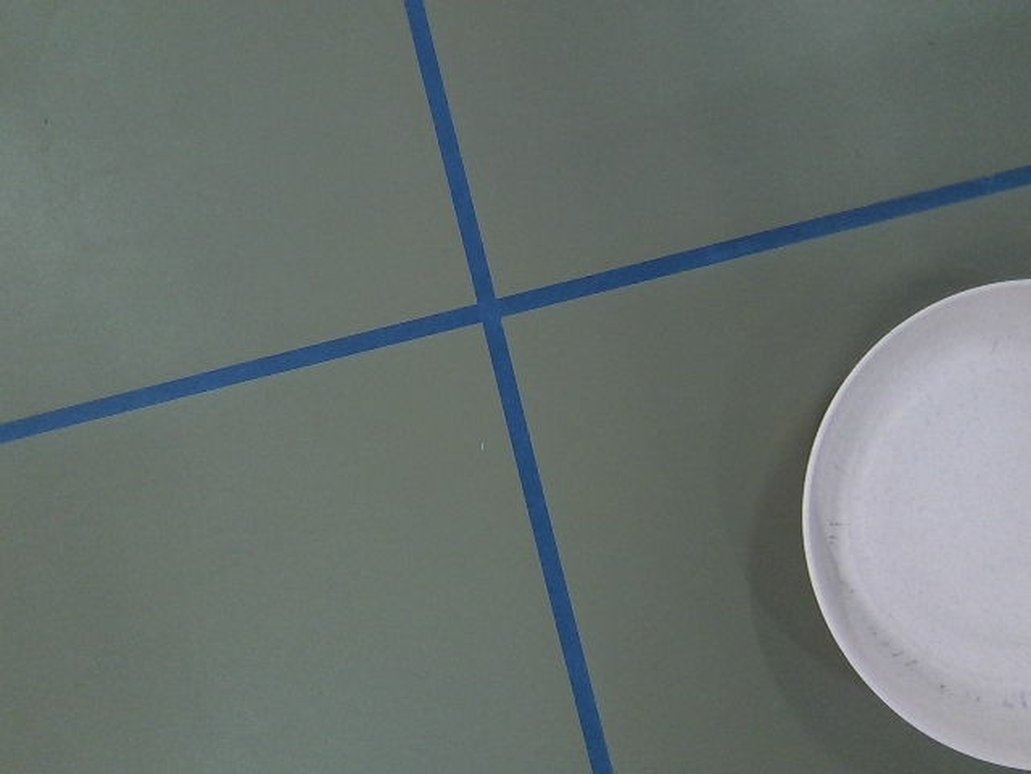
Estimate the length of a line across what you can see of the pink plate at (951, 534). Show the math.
True size ≈ 19.7 cm
Edge pixels: (916, 313), (916, 728)
Size in the image = 728 - 313 = 415 px
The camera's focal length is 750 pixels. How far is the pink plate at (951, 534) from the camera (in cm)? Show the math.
Depth = focal length × true size / size in the image = 750 × 19.7 / 415 = 35.6 cm
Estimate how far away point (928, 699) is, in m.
0.357
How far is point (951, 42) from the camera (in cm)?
39.2
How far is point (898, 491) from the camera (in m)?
0.378
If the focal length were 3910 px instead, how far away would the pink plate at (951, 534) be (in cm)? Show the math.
Depth = focal length × true size / size in the image = 3910 × 19.7 / 415 = 185.6 cm
